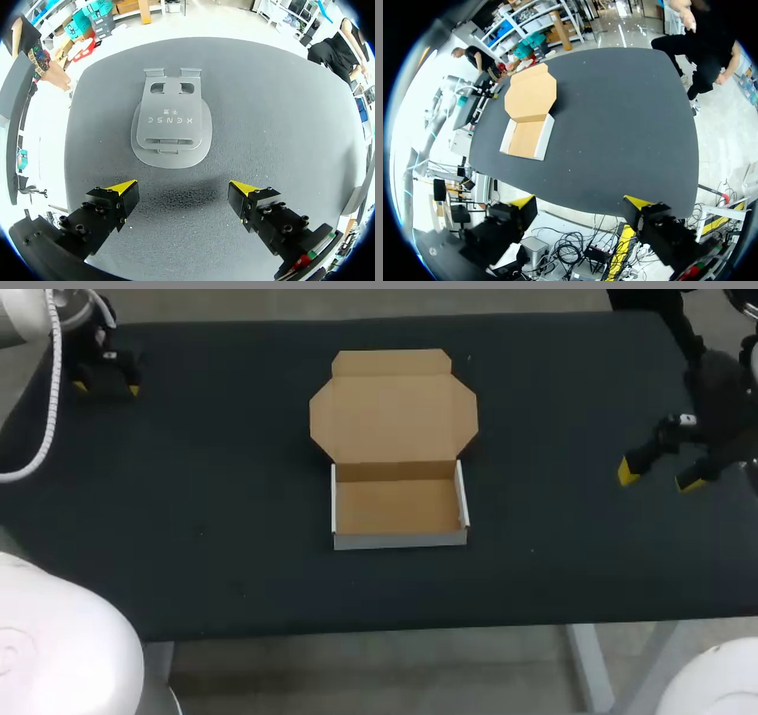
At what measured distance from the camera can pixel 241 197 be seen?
0.259 feet

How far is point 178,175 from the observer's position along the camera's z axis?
0.122 m

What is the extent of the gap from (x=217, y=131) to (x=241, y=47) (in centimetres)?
15.8

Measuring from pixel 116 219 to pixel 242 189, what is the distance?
0.087 m

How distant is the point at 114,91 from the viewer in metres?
0.139

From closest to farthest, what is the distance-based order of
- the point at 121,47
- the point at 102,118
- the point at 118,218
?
the point at 118,218, the point at 102,118, the point at 121,47

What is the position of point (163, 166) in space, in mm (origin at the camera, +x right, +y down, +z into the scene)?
(-23, 25, 123)

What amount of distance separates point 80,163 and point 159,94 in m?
0.126

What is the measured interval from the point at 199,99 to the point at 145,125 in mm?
57

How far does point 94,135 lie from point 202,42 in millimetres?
202

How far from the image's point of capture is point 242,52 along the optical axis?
6.34 inches

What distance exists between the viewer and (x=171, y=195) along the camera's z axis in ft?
0.384

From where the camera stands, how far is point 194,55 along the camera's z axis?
0.154 meters

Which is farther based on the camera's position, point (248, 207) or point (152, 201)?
point (152, 201)

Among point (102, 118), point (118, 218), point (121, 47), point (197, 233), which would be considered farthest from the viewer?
point (121, 47)

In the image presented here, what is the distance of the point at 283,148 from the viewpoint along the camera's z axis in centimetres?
13.1

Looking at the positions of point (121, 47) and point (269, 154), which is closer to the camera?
point (269, 154)

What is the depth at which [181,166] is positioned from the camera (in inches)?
4.86

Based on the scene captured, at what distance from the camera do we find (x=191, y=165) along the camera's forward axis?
0.407 ft

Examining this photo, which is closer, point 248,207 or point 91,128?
point 248,207

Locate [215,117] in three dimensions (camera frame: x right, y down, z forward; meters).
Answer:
(0.029, -0.024, 0.135)

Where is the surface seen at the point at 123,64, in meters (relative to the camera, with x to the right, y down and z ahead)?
(-0.092, -0.109, 0.149)

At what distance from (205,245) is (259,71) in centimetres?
23.6
